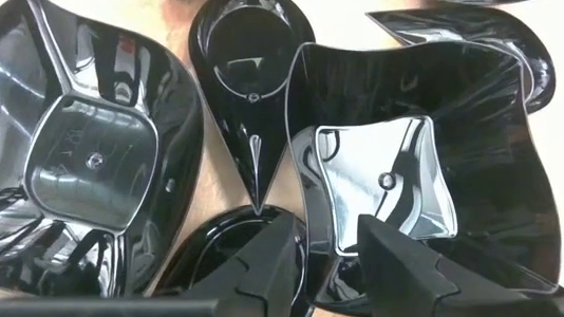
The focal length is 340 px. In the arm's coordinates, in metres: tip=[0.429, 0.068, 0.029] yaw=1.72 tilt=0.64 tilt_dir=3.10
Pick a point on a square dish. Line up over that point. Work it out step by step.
Square dish: pixel (383, 189)
Going straight down, the gripper lands at: (312, 233)
Error right in the picture ≈ 0.030 m
Error up in the picture ≈ 0.018 m
Picture right, in the arm's axes = (cos(yaw), sin(yaw)) = (cos(1.72), sin(1.72)) = (-0.149, 0.989)
Picture up, in the arm's axes = (-sin(yaw), cos(yaw)) = (-0.989, -0.149)
Move = error right × picture right + error up × picture up = 0.030 × (-0.149, 0.989) + 0.018 × (-0.989, -0.149) = (-0.022, 0.027) m
Goal = tip + move = (0.429, 0.068) + (-0.022, 0.027) = (0.407, 0.095) m
Length of the move = √((-0.022)² + 0.027²) = 0.035 m
Lined up already (within 0.02 m)? 0.035 ≥ 0.02, so no
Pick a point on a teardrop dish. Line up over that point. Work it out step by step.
Teardrop dish: pixel (246, 73)
Going straight down, the gripper lands at: (312, 233)
Error right in the picture ≈ -0.028 m
Error up in the picture ≈ 0.064 m
Picture right, in the arm's axes = (cos(yaw), sin(yaw)) = (cos(1.72), sin(1.72)) = (-0.149, 0.989)
Picture up, in the arm's axes = (-sin(yaw), cos(yaw)) = (-0.989, -0.149)
Move = error right × picture right + error up × picture up = -0.028 × (-0.149, 0.989) + 0.064 × (-0.989, -0.149) = (-0.059, -0.037) m
Goal = tip + move = (0.429, 0.068) + (-0.059, -0.037) = (0.370, 0.031) m
Length of the move = √((-0.059)² + (-0.037)²) = 0.070 m
Lined up already (within 0.02 m)? 0.070 ≥ 0.02, so no
